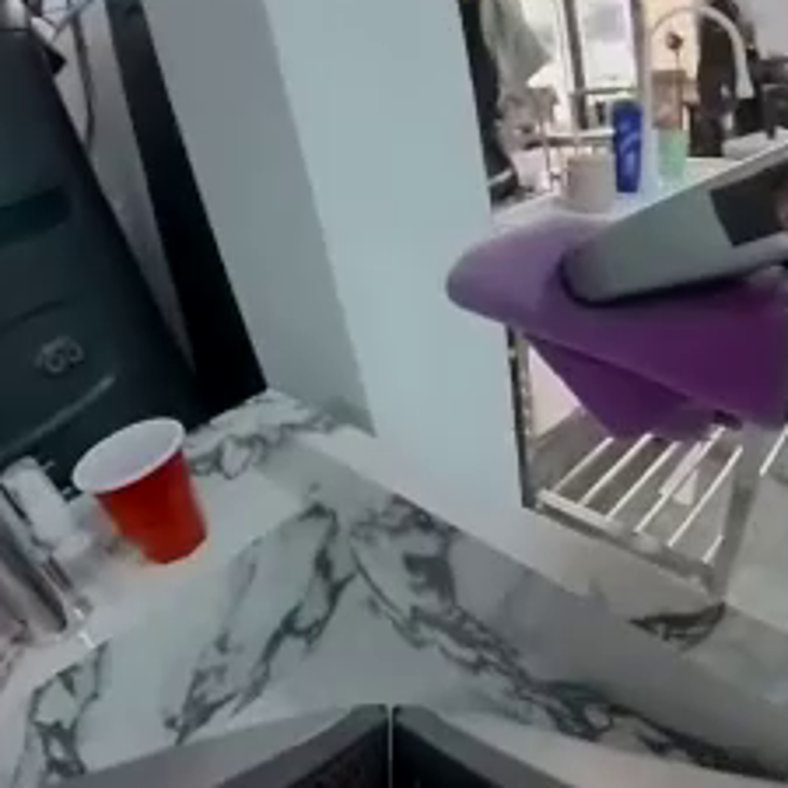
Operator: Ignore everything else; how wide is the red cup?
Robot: About 0.055 metres
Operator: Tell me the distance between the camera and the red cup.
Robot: About 0.291 metres
